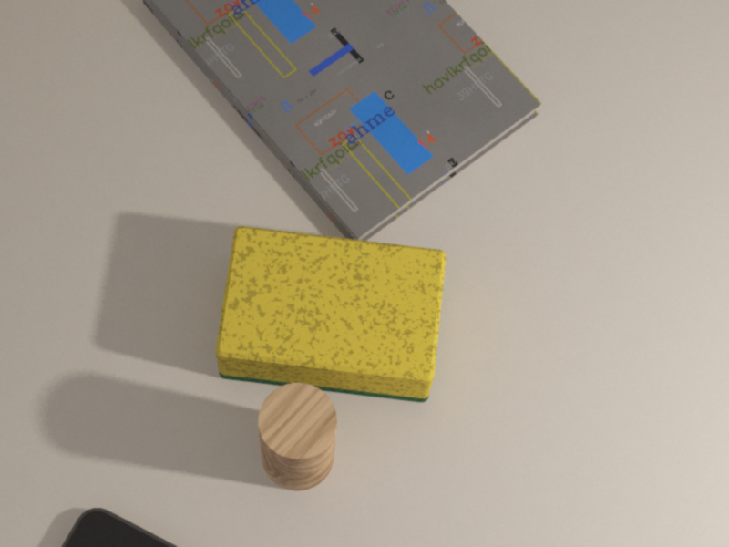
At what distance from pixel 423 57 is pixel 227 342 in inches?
8.00

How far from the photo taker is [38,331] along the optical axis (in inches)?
31.21

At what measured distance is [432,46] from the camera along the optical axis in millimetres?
848

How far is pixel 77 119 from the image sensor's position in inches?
32.98

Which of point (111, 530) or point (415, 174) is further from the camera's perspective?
point (415, 174)

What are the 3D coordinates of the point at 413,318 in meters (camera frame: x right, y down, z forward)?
(0.024, 0.022, 0.762)

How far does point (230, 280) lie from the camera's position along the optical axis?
30.14 inches

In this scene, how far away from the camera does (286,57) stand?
2.762 ft

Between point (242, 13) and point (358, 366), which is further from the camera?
point (242, 13)

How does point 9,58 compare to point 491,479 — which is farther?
point 9,58

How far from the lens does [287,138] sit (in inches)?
32.45

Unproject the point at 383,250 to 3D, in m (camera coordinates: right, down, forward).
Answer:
(0.009, -0.012, 0.775)

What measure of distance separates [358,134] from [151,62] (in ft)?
0.409

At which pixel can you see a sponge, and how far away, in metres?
[331,314], 0.761 metres

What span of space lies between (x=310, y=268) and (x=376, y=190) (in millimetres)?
70

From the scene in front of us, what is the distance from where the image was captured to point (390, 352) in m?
0.755

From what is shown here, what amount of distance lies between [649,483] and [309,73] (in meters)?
0.283

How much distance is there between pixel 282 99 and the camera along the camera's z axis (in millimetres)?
832
